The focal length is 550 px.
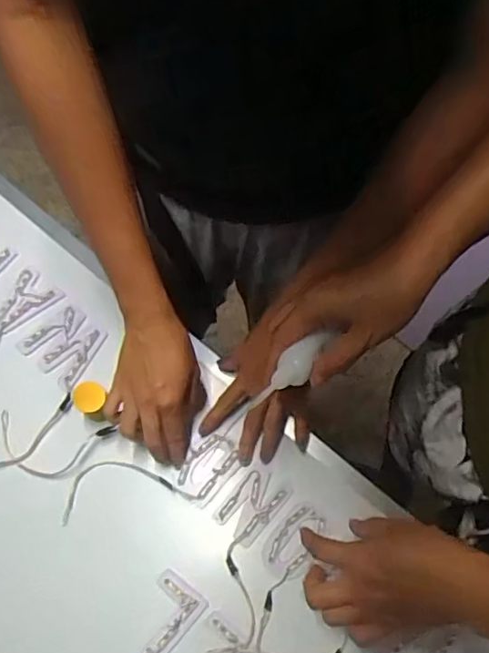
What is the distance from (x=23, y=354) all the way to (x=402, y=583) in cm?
47.5

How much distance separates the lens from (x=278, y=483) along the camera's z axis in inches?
22.47

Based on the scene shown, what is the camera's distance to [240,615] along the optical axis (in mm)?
514

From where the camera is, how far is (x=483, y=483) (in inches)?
20.64

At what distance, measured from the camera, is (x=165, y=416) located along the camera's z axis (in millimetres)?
542

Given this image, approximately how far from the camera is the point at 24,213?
722 mm

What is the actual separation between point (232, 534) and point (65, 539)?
182 millimetres

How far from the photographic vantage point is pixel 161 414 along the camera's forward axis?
1.781ft

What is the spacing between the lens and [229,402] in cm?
58.6

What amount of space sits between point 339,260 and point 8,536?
44.4 centimetres

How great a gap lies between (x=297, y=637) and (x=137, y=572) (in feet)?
0.586

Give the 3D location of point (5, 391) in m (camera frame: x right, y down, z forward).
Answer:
(-0.271, 0.082, 0.633)

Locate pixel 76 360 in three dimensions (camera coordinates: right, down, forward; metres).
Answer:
(-0.190, 0.047, 0.635)

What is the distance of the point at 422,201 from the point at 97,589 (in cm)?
48.5

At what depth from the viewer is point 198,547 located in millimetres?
546

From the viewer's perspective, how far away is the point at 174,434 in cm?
55.2

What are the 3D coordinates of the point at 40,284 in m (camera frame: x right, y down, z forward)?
(-0.234, -0.036, 0.669)
